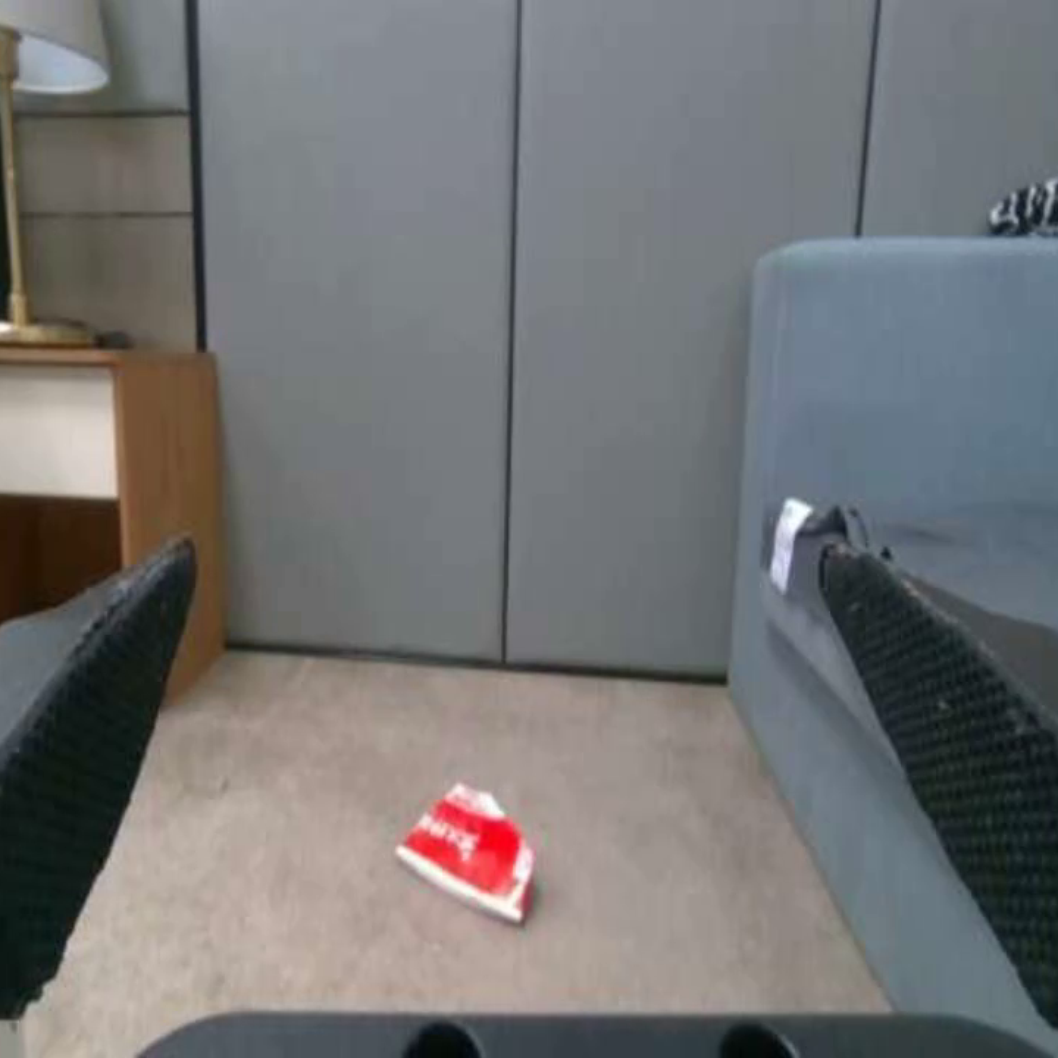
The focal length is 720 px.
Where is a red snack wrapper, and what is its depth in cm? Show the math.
Pixel: (465, 847)
Opposite edges: (426, 812), (530, 892)
Span in pixels = √((530 - 426)² + (892 - 812)²) = 131 px
True span ≈ 14.7 cm
Depth = focal length · true span / span in pixels = 720 · 14.7 / 131 = 80.8 cm
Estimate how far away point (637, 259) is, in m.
1.184
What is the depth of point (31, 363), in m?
1.011
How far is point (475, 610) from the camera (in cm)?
134.2
